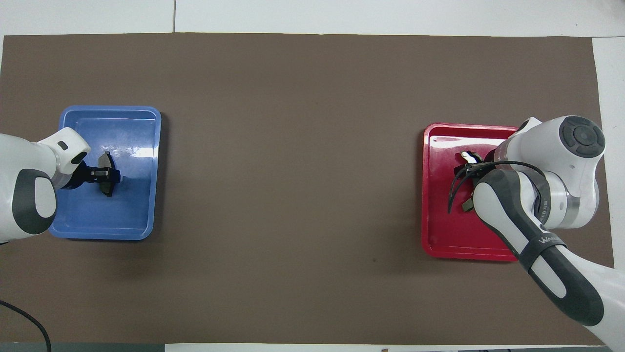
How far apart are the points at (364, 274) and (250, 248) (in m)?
0.292
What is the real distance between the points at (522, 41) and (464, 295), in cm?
68.4
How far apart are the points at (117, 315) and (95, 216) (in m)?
0.249
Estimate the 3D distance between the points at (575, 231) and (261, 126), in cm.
84.2
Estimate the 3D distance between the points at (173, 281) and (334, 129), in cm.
55.5
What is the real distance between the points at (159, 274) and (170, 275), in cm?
2.9
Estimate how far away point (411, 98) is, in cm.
88.2
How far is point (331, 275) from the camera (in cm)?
83.3
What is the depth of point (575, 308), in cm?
40.5
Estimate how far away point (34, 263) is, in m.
0.836
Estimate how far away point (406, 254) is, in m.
0.838
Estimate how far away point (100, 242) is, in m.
0.834
